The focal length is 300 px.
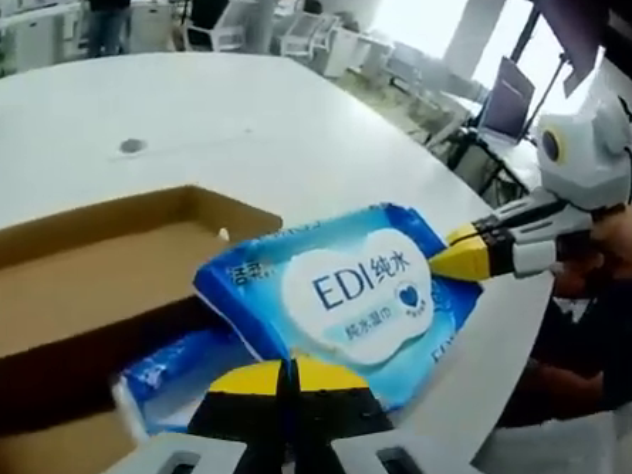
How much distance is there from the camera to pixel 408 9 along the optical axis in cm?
381.8

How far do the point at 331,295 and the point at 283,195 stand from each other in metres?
0.288

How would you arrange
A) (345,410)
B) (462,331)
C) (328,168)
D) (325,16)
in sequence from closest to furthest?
(345,410)
(462,331)
(328,168)
(325,16)

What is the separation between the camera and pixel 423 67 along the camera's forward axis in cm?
379.4

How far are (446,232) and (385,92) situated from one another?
433.3 centimetres

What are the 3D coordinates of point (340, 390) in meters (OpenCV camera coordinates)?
(0.008, 0.047, 0.084)

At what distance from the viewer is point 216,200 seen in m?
0.270

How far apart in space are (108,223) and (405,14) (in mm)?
5497

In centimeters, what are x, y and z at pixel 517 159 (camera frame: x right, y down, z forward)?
(61.3, -22.2, 73.3)

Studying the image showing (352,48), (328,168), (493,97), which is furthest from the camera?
(352,48)

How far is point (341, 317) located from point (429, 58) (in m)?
4.785

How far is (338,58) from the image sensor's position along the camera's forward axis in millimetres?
3665

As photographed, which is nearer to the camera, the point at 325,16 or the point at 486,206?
the point at 486,206

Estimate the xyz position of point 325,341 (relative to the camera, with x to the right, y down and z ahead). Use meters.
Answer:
(0.005, 0.050, 0.137)

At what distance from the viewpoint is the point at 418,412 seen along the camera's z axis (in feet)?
0.844

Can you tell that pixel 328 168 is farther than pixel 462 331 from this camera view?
Yes

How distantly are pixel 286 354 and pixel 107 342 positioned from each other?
120mm

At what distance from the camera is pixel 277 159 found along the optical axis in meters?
0.479

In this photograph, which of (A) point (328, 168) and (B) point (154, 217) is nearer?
(B) point (154, 217)

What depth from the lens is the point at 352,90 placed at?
12.277 feet

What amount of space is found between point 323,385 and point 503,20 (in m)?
5.195

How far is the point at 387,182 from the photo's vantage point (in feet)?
1.798

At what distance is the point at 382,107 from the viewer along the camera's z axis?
3611 mm
